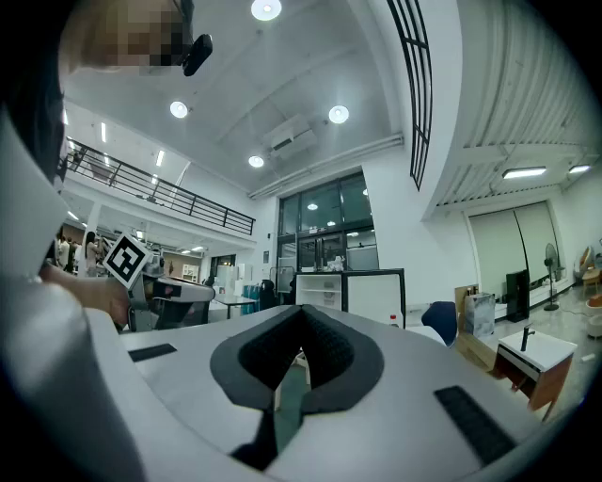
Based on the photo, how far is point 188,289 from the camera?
0.210 metres

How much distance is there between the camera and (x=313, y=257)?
4770 mm

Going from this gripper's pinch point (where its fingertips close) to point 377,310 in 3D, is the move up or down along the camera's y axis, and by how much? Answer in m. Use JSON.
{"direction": "down", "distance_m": 0.428}

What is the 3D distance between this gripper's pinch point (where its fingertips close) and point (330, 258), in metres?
4.481

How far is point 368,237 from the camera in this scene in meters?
3.926

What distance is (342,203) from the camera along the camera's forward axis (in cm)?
467.7

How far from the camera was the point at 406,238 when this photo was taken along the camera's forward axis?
304.9 cm

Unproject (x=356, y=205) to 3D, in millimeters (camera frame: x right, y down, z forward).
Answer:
(1760, -999, 4376)

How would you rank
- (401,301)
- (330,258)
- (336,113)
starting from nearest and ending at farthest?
(401,301)
(336,113)
(330,258)

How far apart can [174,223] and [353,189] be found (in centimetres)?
586.1

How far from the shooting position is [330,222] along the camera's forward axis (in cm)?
477.1

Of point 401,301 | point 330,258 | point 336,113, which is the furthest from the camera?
point 330,258

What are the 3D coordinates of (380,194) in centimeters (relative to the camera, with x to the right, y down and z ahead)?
(225.7, -120.7, 368.2)

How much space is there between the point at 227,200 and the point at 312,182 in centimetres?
363.6

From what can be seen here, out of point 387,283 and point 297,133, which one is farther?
point 297,133

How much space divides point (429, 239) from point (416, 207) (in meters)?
0.880

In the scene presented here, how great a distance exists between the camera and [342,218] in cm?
452.2

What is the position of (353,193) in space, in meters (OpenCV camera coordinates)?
(1.744, -1.457, 4.541)

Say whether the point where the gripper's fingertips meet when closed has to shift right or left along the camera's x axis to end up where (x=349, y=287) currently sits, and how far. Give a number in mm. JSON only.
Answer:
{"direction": "right", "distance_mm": 322}

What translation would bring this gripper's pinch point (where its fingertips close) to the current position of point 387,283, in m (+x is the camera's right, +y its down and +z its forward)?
(0.575, 0.261, 0.731)

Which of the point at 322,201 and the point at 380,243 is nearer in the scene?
the point at 380,243

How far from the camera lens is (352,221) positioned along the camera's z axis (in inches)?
168.84

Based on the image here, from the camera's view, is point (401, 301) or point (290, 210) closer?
point (401, 301)

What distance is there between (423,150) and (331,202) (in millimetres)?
3275

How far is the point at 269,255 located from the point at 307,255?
1.584m

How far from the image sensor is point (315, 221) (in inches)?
202.78

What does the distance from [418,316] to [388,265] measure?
1412mm
